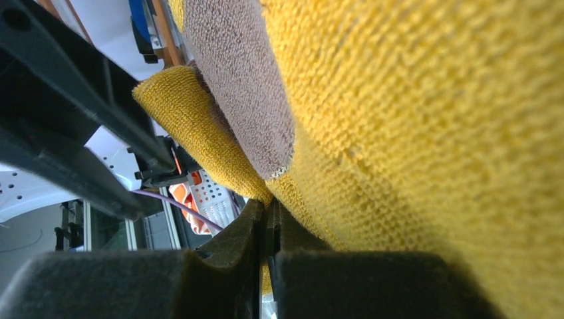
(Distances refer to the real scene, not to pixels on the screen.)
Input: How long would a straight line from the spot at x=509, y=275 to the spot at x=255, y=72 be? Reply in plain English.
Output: Best guess: 0.079 meters.
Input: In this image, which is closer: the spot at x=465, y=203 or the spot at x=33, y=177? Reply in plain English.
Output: the spot at x=465, y=203
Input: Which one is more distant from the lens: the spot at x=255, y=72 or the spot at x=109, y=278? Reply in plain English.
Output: My answer is the spot at x=255, y=72.
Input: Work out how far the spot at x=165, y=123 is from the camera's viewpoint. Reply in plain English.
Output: Looks like 0.126 meters.
